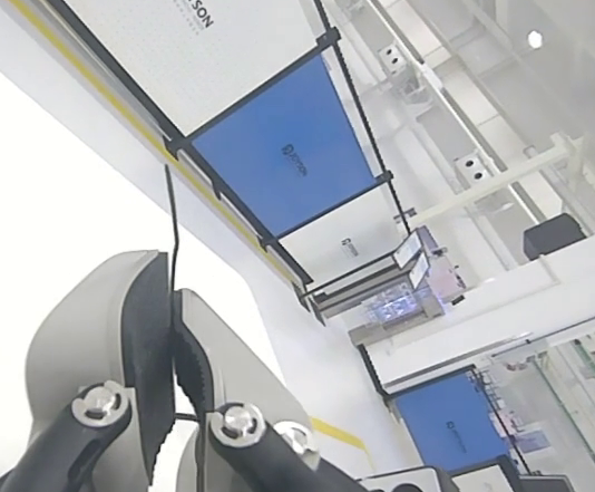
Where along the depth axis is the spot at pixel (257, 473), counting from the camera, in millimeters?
83 mm
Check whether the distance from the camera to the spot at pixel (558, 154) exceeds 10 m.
no
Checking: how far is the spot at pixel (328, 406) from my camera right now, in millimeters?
3344 mm
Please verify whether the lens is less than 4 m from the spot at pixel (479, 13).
no
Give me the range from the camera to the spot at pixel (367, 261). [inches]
161.7 in
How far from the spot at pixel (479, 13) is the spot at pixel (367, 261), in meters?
3.350 m
